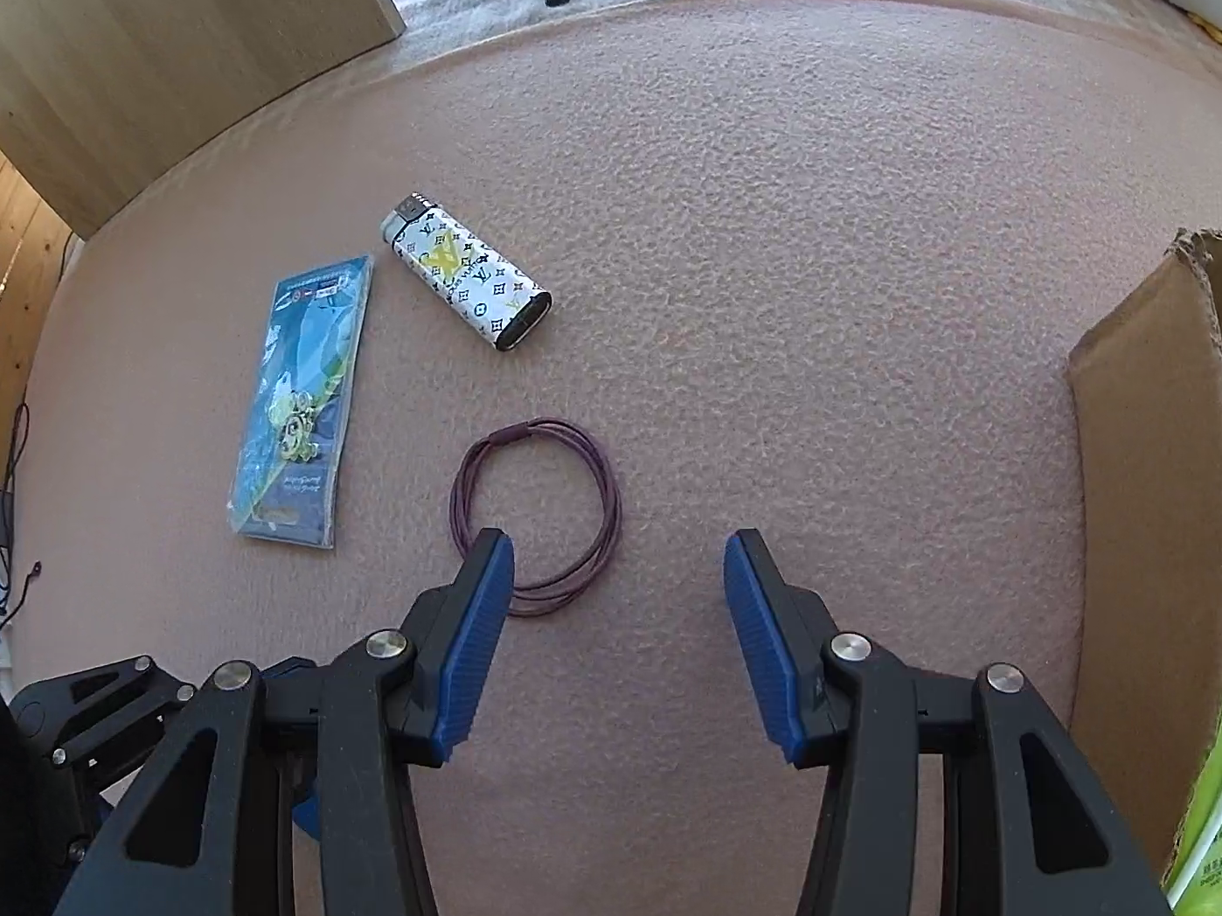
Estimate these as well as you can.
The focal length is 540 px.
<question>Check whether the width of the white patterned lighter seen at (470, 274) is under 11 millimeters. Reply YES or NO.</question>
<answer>NO</answer>
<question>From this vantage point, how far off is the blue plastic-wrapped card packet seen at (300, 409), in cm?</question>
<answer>Its depth is about 17.1 centimeters.</answer>
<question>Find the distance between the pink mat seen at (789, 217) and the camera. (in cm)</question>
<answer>I'd estimate 15.0 centimeters.</answer>
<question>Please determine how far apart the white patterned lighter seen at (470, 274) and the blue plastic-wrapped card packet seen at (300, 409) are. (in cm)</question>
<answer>Just about 8.1 centimeters.</answer>
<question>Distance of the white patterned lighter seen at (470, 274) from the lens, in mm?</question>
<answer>Somewhere near 162 millimeters.</answer>
